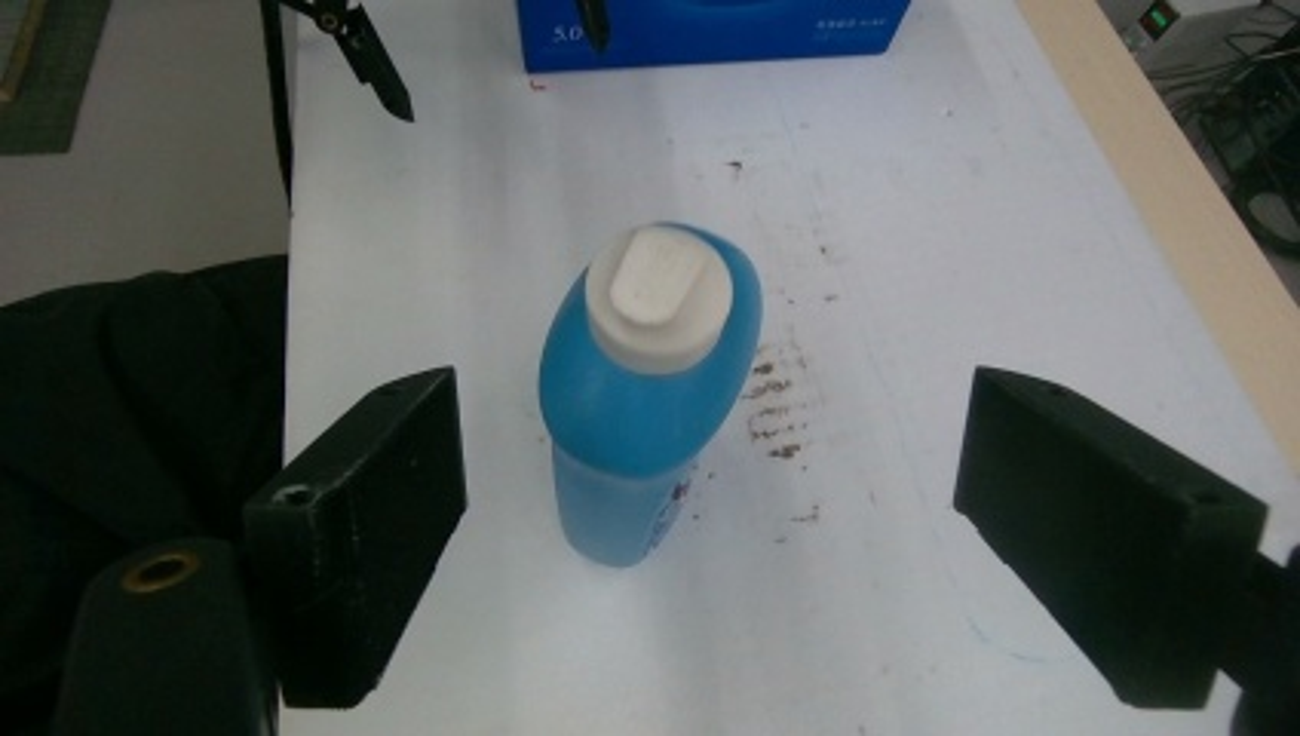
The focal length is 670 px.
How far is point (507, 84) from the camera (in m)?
0.412
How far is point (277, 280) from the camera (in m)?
0.464
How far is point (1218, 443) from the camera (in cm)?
34.9
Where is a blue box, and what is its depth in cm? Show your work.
Pixel: (666, 32)
Edge pixels: (522, 36), (890, 36)
Size in the image = 890 − 522 = 368 px
True size ≈ 23.8 cm
Depth = focal length × true size ÷ size in the image = 670 × 23.8 ÷ 368 = 43.3 cm
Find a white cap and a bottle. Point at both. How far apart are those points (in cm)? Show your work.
White cap: at (657, 277), depth ≈ 13.8 cm
Bottle: at (651, 341), depth ≈ 14.2 cm
Gap across the image ≈ 1.3 cm
Depth gap = 14.2 − 13.8 = 0.4 cm
Straight-line distance = √(gap across the image² + depth gap²) = √(1.3² + 0.4²) = 1.4 cm
